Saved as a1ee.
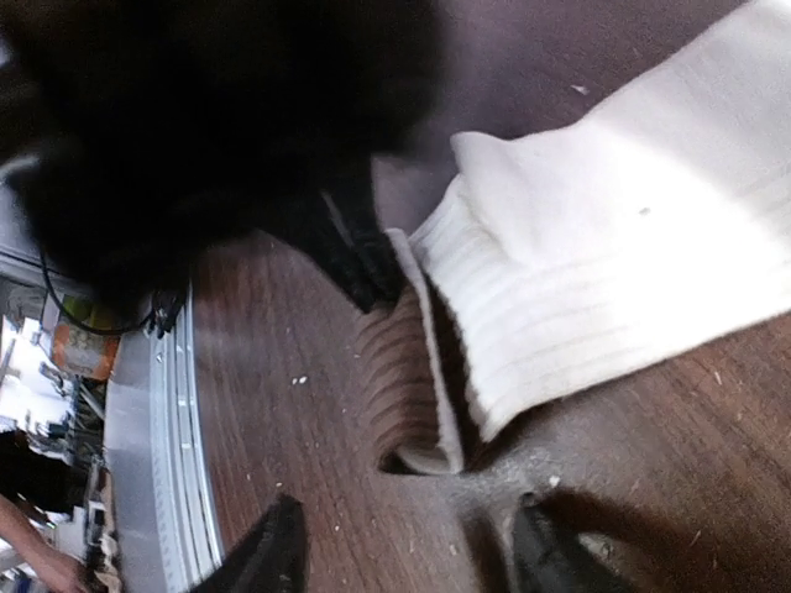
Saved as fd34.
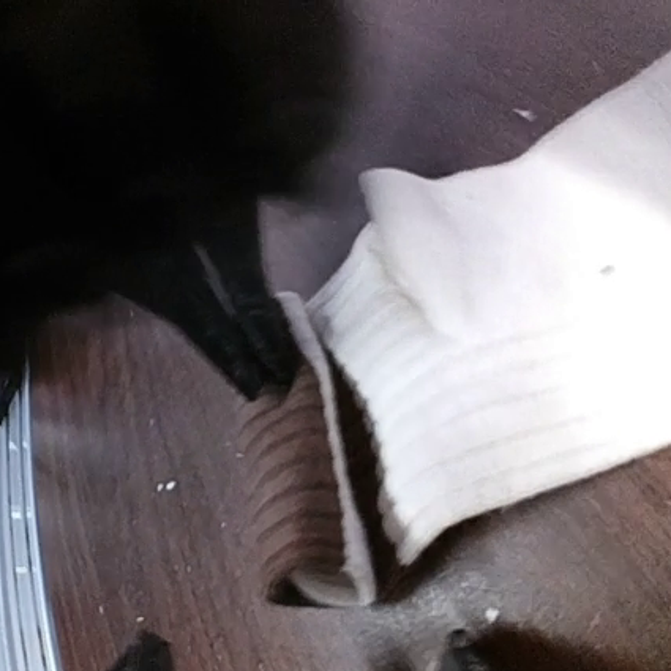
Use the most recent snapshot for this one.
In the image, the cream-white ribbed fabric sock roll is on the right.
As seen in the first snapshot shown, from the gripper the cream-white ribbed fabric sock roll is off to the right.
